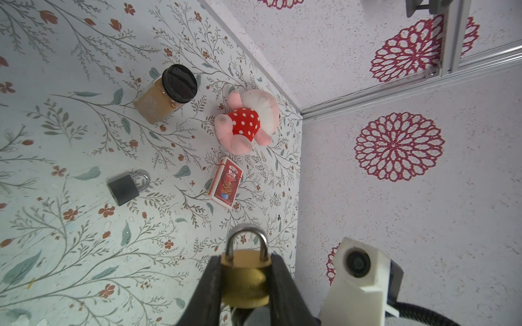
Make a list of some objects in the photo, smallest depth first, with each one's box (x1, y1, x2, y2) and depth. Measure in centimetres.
- jar with black lid: [133, 64, 197, 124], 22.7 cm
- black padlock: [108, 173, 150, 206], 25.4 cm
- red card box: [208, 157, 243, 208], 37.5 cm
- pink plush toy: [215, 90, 279, 156], 40.0 cm

